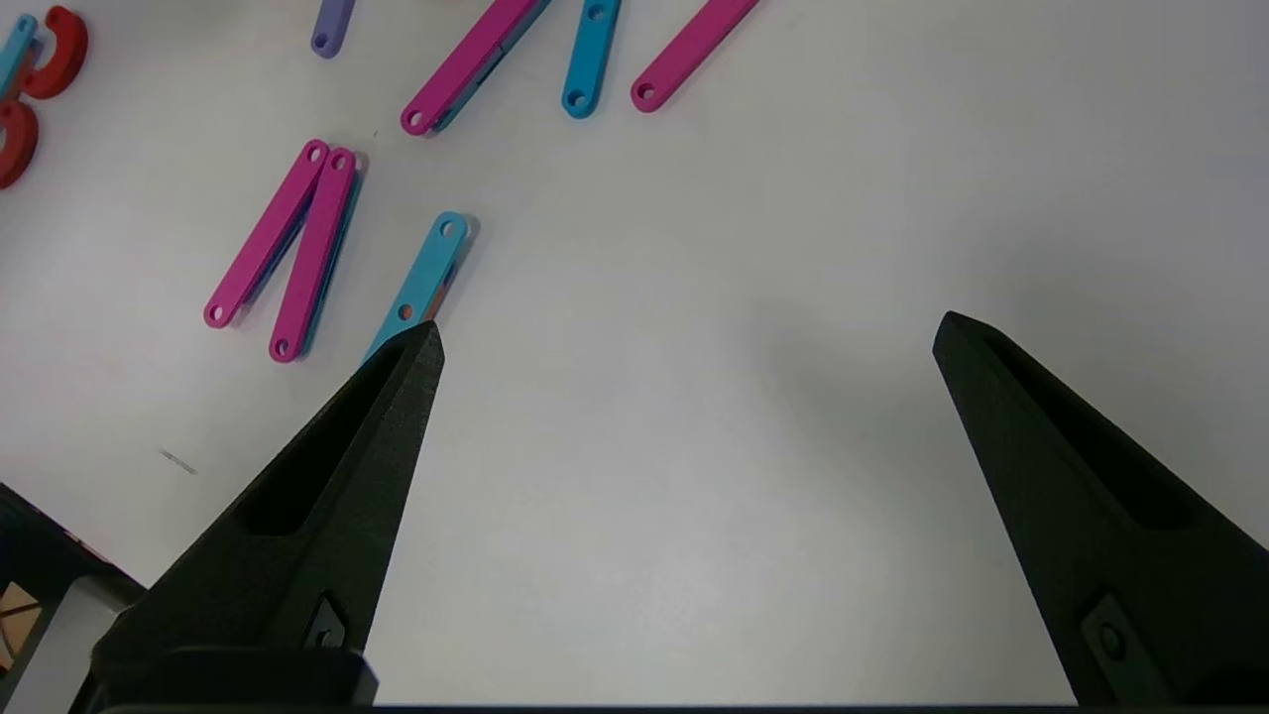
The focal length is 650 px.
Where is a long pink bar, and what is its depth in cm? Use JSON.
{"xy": [319, 236], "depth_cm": 36.8}
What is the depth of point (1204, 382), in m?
0.248
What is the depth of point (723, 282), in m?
0.309
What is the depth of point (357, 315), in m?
0.367
